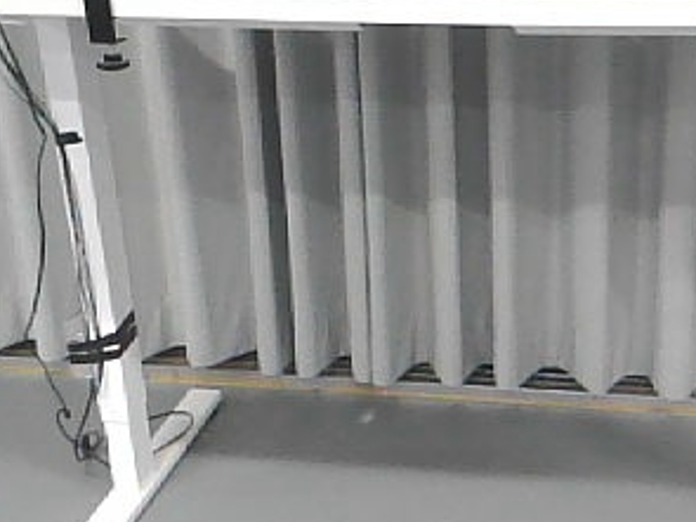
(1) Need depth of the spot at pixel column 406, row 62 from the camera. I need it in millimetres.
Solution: 2008 millimetres
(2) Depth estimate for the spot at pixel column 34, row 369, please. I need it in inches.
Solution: 95.1 inches
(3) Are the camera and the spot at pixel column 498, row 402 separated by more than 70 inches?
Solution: yes
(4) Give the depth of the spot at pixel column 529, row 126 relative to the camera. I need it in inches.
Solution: 78.9 inches
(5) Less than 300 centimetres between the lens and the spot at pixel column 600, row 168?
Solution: yes
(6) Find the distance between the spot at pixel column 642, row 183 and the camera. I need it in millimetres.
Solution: 2001 millimetres
